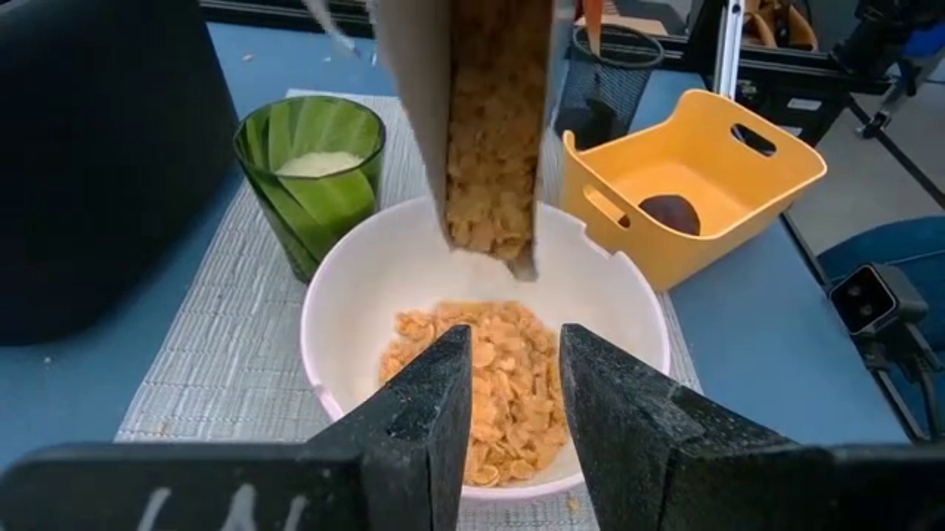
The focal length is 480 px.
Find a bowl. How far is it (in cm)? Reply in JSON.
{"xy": [392, 270], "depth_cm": 29.7}
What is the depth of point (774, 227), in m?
0.453
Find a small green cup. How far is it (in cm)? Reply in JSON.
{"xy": [316, 207], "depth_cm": 27.9}
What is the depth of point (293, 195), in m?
0.269
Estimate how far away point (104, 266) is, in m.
0.304
